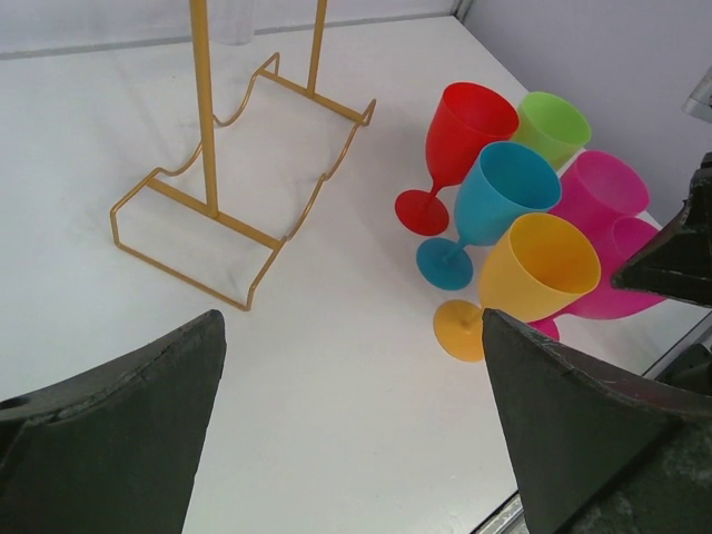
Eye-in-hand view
(1) Suppose a caption reads 'the red disc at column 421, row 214 appears on the right side of the yellow cup'. Is the caption correct?
Solution: no
(2) For a person facing the camera, which one is on their left, the red disc or the yellow cup?
Solution: the yellow cup
